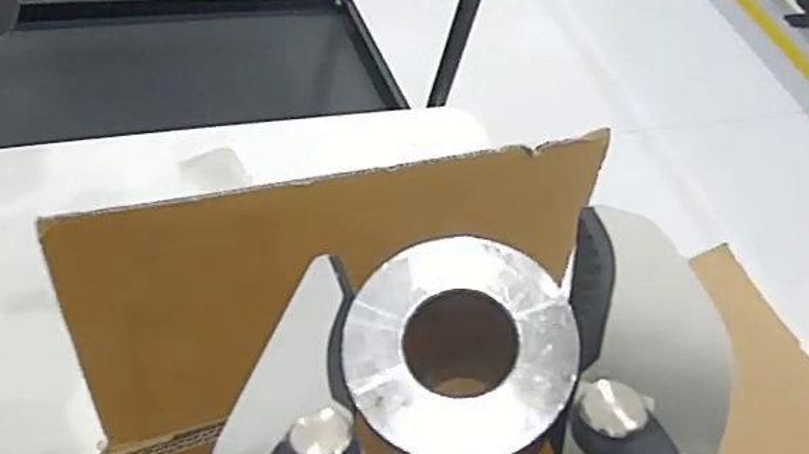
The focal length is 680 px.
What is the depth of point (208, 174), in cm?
56.9
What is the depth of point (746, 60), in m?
2.134
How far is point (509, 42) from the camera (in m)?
1.784
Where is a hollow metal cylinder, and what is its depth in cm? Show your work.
Pixel: (376, 356)
Edge pixels: (379, 440), (548, 272)
Span in the image = sqrt((548 - 379)^2 + (440 - 272)^2) = 238 px
Real span ≈ 3.6 cm
Depth = focal length * real span / span in the image = 680 * 3.6 / 238 = 10.3 cm
